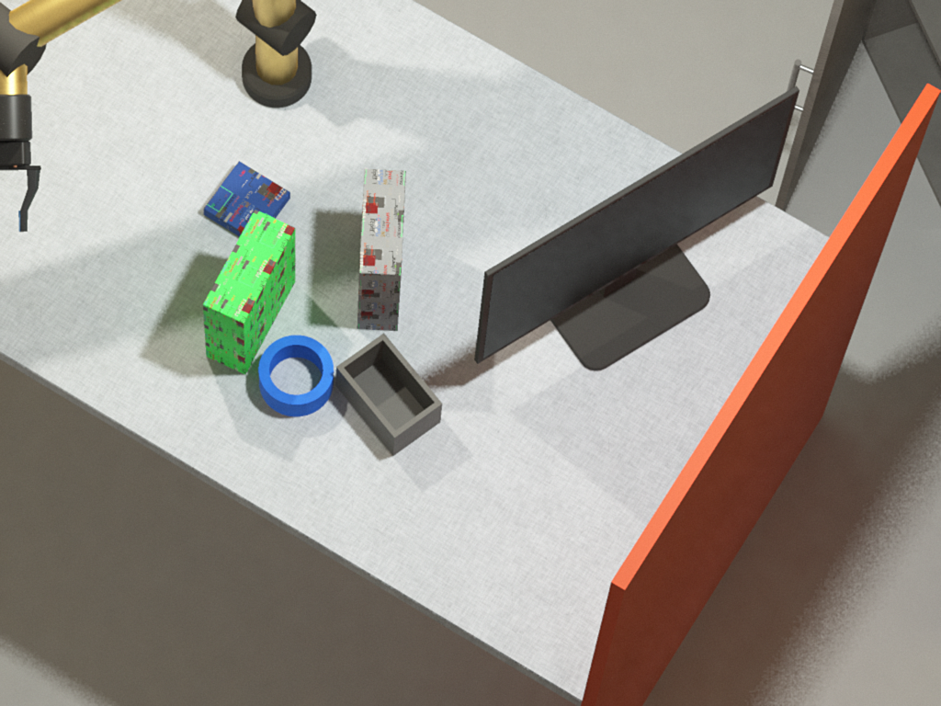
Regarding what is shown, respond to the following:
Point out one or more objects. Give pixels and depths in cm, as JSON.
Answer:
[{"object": "bin", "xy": [389, 394], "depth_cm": 527.6}, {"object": "box", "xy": [244, 199], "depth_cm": 535.7}]

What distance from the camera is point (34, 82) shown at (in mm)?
5439

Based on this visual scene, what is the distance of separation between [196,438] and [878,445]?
1.270 metres

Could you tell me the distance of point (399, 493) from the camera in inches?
205.68

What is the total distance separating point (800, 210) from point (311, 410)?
1.200 metres

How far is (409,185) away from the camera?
5.402 metres

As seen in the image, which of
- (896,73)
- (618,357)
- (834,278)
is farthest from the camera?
(896,73)

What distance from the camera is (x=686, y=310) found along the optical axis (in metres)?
5.336

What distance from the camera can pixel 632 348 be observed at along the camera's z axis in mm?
5311

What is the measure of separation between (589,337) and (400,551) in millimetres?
419

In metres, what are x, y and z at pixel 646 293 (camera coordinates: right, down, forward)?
(0.253, -0.085, 5.343)

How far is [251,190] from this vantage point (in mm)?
5363

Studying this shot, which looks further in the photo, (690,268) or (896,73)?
(896,73)

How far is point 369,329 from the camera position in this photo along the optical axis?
5.313 m

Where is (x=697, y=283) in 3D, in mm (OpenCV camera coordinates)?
(327, -100, 5353)

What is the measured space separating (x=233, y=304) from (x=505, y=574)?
21.05 inches

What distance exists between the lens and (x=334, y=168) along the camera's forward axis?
540.7 centimetres

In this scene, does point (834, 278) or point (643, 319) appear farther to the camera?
point (643, 319)
